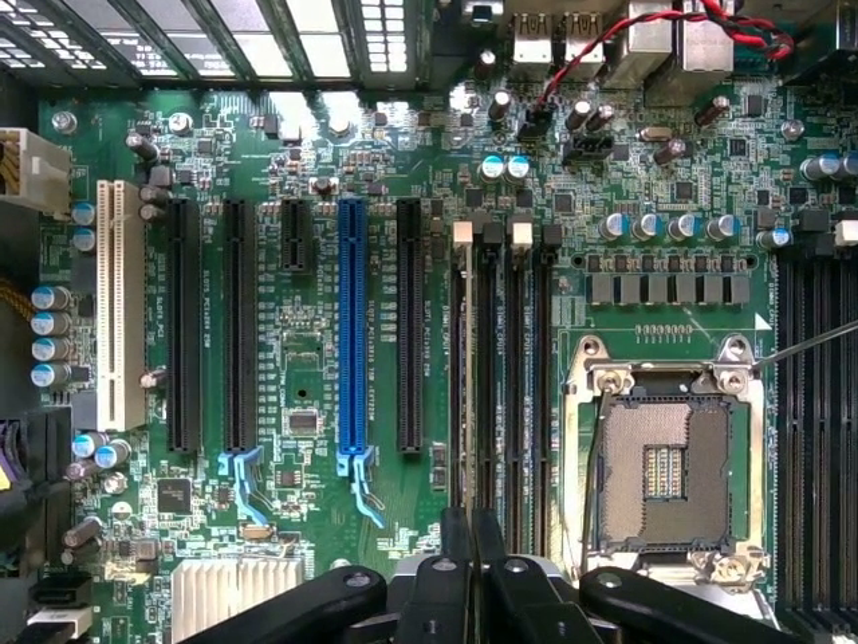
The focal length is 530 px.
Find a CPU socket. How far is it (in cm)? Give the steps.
Location: (664, 462)
Opposite edges: (562, 449), (764, 465)
Apparent size = √((764 - 562)² + (465 - 449)²) = 203 px
True size ≈ 7.9 cm
Distance = focal length × true size / apparent size = 530 × 7.9 / 203 = 20.6 cm
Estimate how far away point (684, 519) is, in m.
0.197
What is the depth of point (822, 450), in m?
0.198
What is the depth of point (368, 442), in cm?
19.6
